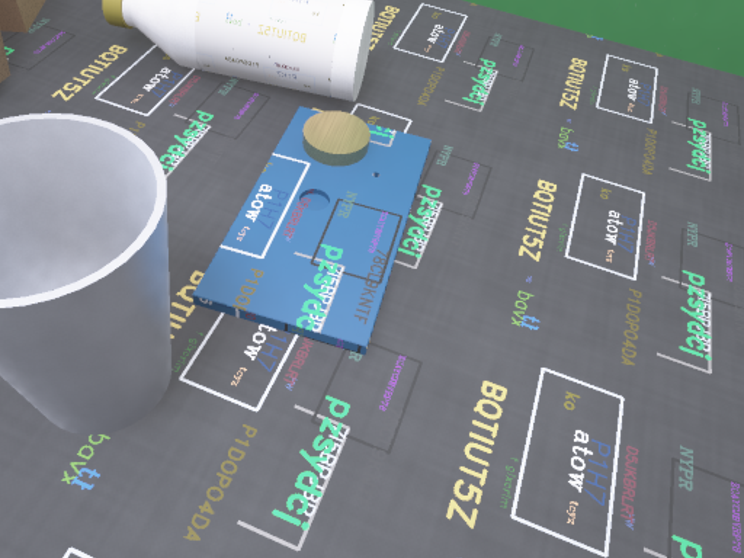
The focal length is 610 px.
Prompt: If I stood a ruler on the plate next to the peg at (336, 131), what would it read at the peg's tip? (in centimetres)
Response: 1.0 cm

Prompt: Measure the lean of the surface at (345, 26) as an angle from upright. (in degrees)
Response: 55 degrees

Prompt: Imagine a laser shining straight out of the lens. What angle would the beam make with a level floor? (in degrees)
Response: 51 degrees

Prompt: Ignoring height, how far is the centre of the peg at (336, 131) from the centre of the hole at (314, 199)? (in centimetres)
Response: 5.2 cm

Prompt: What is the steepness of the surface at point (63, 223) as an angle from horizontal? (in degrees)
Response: 83 degrees

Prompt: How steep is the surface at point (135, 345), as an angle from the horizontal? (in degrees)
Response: 84 degrees

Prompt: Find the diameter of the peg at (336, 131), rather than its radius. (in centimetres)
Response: 4.2 cm

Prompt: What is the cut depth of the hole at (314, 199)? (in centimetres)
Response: 0.4 cm

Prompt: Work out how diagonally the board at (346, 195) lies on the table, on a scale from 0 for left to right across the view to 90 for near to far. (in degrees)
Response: 76 degrees

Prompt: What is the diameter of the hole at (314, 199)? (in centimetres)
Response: 1.8 cm

